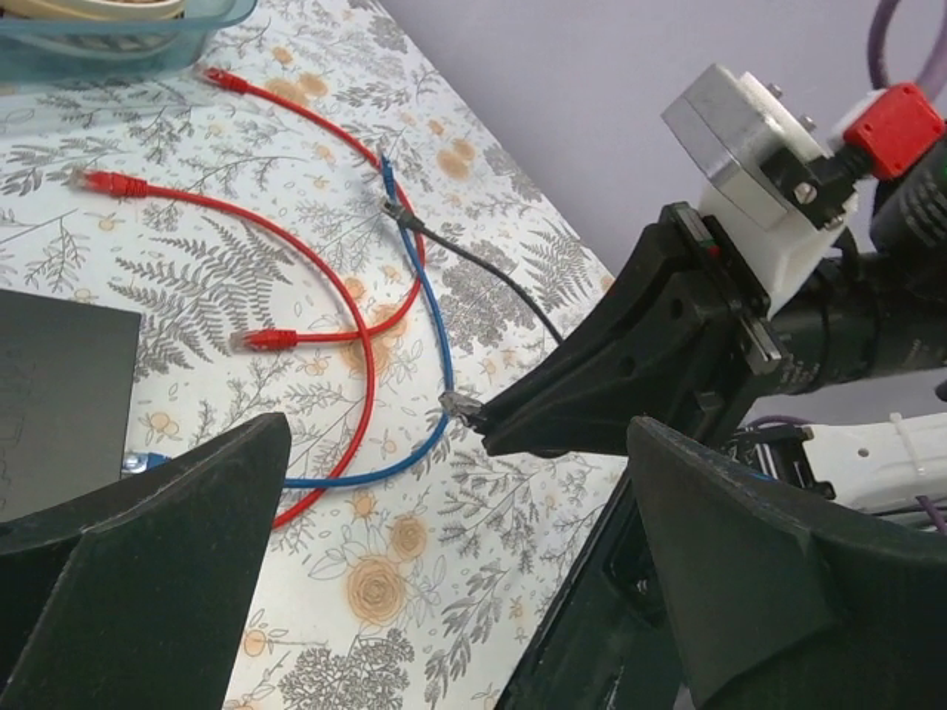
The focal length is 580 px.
The side-to-side move that centers the gripper on the red plug at column 268, row 340 is 13 cm to the left.
Along the tool axis, the red plug at column 268, row 340 sits beyond the tool tip by 17 cm.
